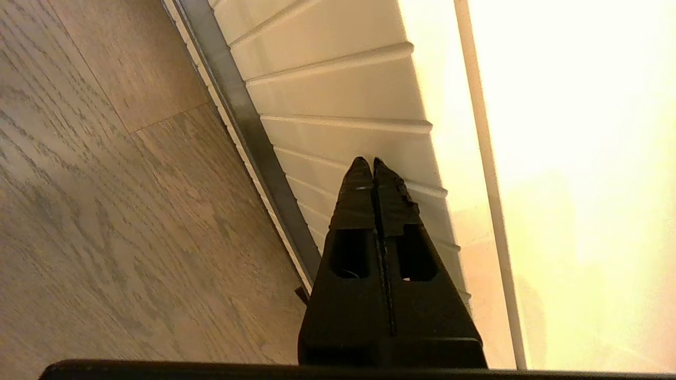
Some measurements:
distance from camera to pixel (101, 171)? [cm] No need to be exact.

40

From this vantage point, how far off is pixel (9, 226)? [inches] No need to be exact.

15

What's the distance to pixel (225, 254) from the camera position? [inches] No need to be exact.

20

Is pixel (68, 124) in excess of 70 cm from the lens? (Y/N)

N

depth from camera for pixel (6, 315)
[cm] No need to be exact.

38

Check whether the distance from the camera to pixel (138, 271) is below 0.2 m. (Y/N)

N

